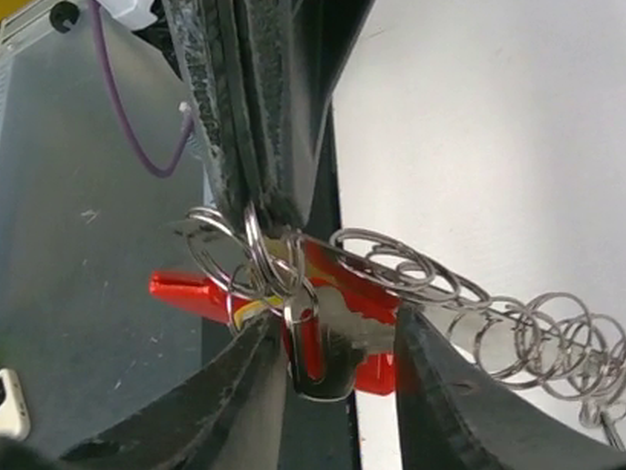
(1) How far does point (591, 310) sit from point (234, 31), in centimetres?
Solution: It's about 32.6 centimetres.
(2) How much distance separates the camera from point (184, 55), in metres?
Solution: 0.112 metres or so.
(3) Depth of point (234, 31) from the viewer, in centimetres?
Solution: The camera is 10.8 centimetres from point (234, 31).
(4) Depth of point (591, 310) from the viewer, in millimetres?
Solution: About 374 millimetres from the camera.
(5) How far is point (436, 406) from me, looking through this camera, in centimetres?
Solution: That's 8.9 centimetres.
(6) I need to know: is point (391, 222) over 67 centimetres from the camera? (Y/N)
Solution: N
